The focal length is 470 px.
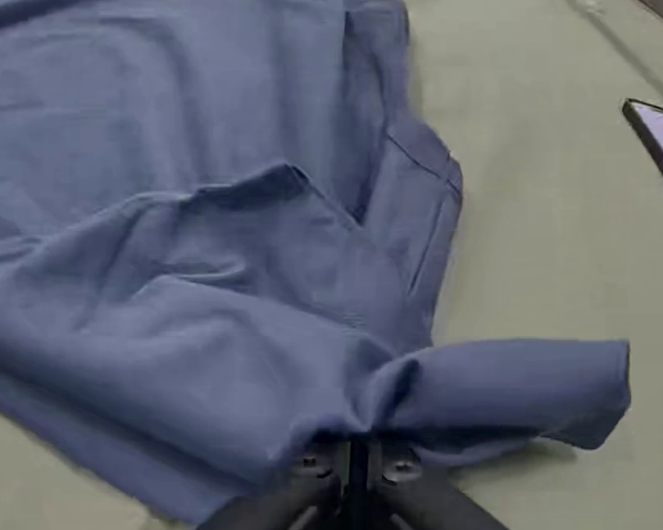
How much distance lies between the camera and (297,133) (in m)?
0.21

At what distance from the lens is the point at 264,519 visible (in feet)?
0.26

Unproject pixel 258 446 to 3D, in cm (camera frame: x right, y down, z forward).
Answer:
(-1.7, 4.1, 10.0)

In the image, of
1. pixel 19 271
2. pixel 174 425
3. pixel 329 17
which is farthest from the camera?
pixel 329 17

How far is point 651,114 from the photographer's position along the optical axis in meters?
0.32

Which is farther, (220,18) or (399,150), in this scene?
(220,18)

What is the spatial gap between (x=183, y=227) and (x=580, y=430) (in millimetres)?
139

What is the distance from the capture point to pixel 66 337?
0.384ft

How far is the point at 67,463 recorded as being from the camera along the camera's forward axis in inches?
4.43

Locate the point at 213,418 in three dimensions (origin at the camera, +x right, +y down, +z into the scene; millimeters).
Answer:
(-28, 36, 105)

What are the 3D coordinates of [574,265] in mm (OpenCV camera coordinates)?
(113, 2, 197)

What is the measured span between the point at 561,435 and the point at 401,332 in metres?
0.06

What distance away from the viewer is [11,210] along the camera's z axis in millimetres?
168

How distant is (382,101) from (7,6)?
0.32 m

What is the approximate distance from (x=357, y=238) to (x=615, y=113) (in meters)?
0.29

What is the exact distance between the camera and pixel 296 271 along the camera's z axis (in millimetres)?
153

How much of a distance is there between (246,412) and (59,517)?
7.0 centimetres

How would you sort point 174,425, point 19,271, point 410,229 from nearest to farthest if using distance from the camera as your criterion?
point 174,425
point 19,271
point 410,229

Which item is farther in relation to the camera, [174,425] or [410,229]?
[410,229]

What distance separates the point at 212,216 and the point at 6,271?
72 millimetres

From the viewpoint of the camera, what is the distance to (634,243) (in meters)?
0.21

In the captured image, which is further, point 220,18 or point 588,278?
point 220,18

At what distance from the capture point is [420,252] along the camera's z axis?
0.558ft
